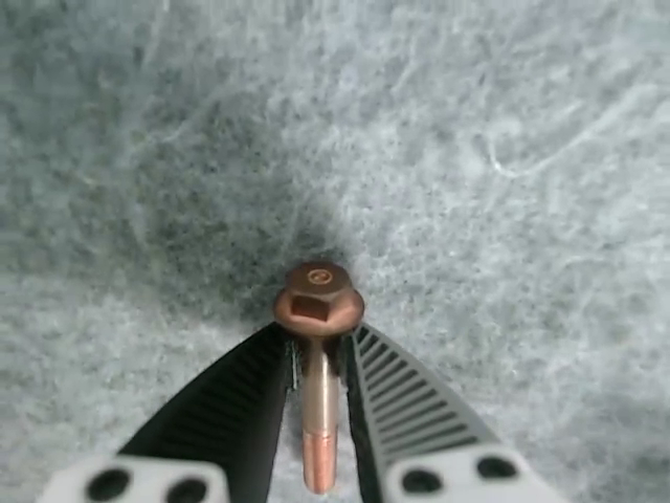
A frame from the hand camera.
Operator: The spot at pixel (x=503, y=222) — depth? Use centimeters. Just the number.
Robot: 9.2
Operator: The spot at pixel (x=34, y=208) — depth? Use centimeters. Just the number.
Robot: 9.4
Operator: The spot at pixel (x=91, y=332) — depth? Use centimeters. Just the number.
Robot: 11.0
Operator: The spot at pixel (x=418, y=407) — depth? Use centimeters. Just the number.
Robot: 8.8
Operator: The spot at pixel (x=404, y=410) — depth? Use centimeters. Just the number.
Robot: 8.8
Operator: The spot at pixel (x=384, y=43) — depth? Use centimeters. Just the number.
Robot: 7.7
